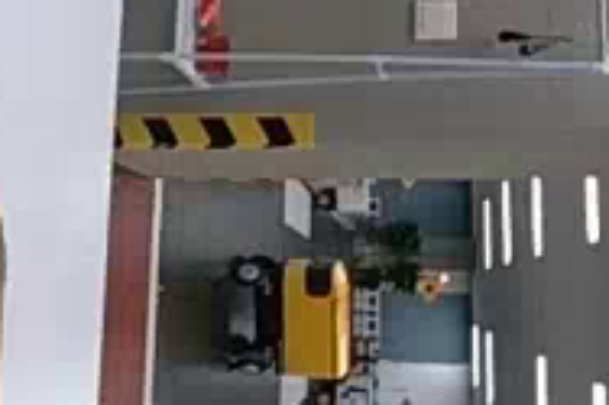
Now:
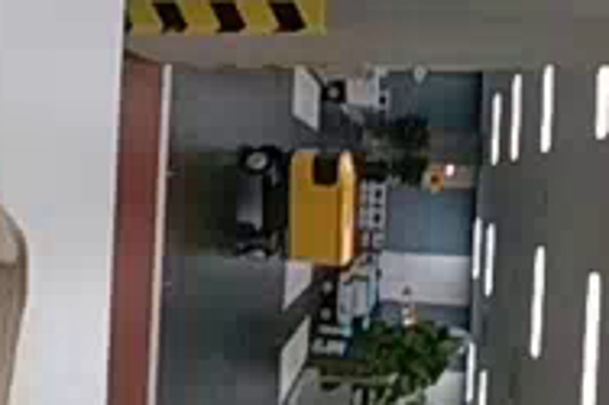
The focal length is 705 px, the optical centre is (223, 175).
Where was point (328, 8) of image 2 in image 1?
[317, 123]
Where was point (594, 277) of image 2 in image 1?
[598, 387]
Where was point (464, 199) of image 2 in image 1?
[460, 305]
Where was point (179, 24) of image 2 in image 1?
[170, 140]
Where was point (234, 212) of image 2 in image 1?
[227, 325]
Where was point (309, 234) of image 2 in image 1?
[303, 346]
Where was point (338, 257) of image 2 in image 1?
[334, 369]
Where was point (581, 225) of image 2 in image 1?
[580, 332]
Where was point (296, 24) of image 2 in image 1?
[285, 139]
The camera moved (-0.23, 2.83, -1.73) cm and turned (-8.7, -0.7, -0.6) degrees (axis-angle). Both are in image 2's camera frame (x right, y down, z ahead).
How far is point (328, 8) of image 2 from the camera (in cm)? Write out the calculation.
Match in image 1: (317, 123)
Lens distortion: small
Without the rotation = (317, 123) rotated by (8.7, 0.7, 0.6) degrees = (329, 14)
Disparity in y = 14 - 8 = 6 px, too small to triangulate
Depth: about 212.6 cm
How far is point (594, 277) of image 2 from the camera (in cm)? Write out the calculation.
Match in image 1: (598, 387)
Lens distortion: small
Without the rotation = (598, 387) rotated by (8.7, 0.7, 0.6) degrees = (595, 279)
Disparity in y = 279 - 277 = 2 px, too small to triangulate
Depth: about 613.0 cm
